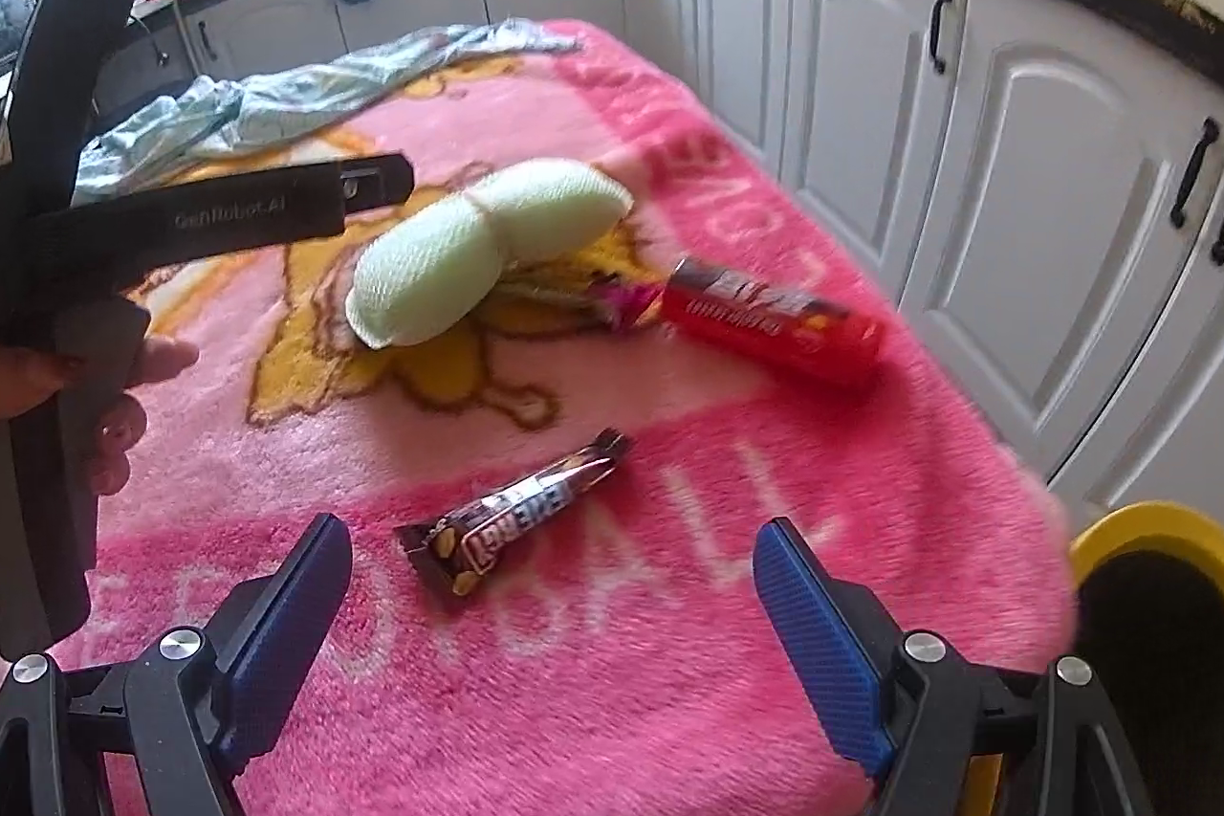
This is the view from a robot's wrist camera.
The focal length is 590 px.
Suppose the green scrub sponge is rotated so it points at the red snack tube. Does it then point right or left in the camera's view?
right

Scanning the image column by column from right to left, which do you reach first, the brown candy-bar wrapper at x=523, y=512 or the red snack tube?
the red snack tube

Scanning the photo bottom row first and moving up, which gets encountered earlier, the green scrub sponge or the brown candy-bar wrapper at x=523, y=512?
the brown candy-bar wrapper

